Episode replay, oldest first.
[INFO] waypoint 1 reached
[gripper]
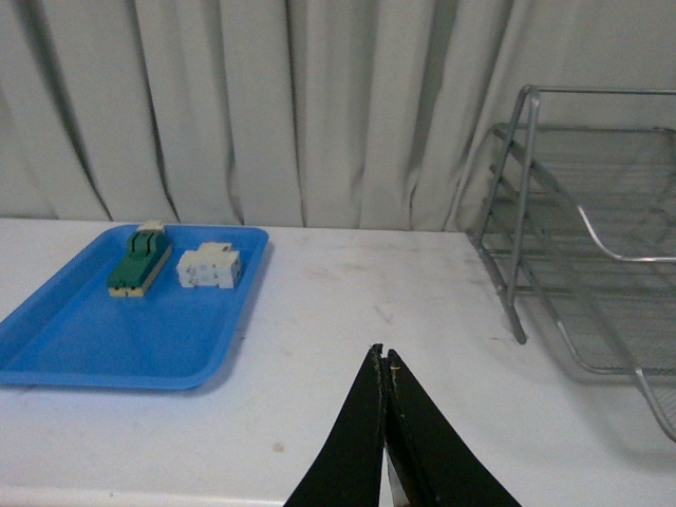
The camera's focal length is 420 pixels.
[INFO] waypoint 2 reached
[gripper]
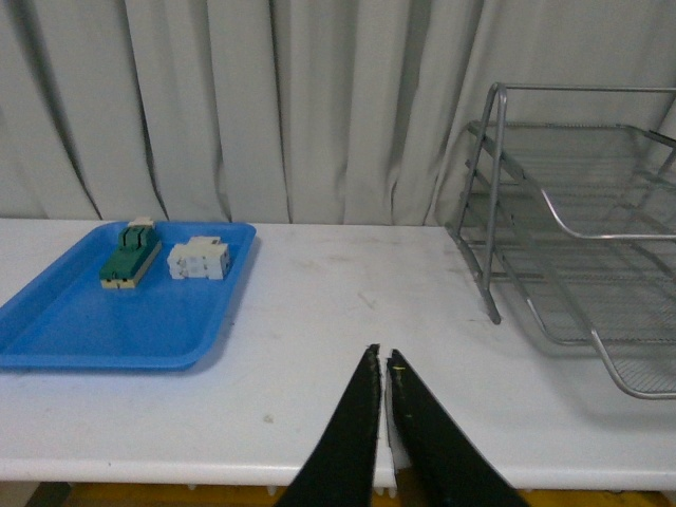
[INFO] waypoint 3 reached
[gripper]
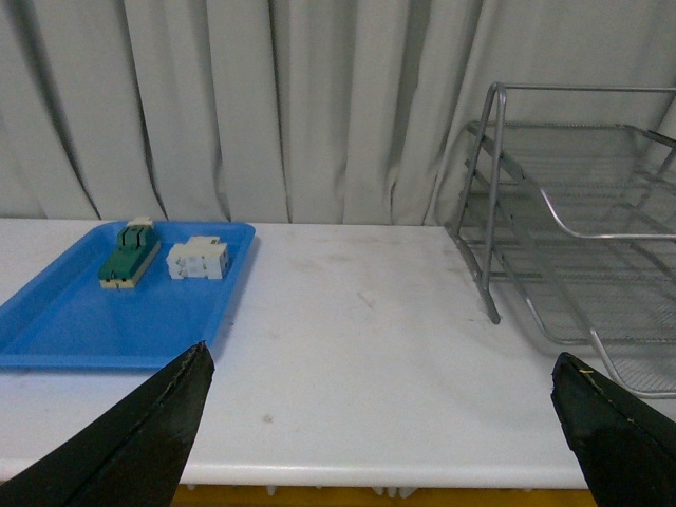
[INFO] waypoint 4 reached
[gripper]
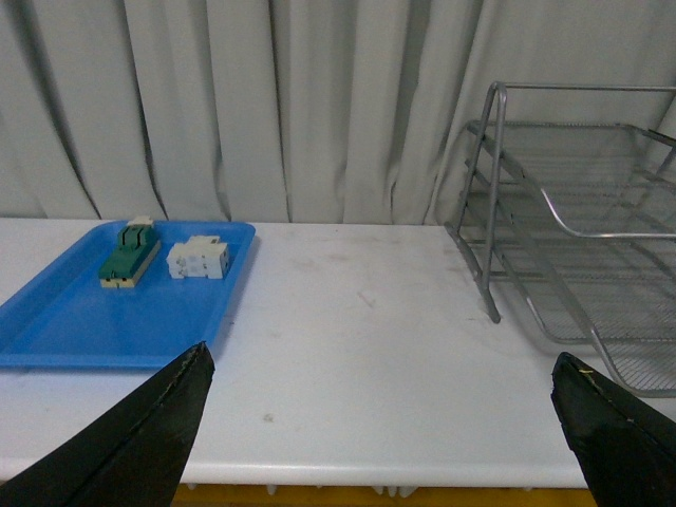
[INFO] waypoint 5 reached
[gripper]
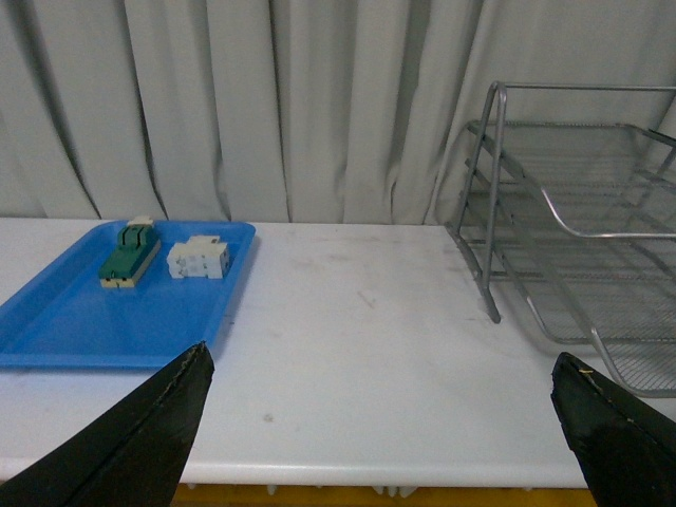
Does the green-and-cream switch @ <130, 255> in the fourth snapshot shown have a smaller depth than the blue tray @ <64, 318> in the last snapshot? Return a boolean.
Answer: false
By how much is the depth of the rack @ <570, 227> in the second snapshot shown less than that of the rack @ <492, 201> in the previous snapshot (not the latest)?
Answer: 13 centimetres
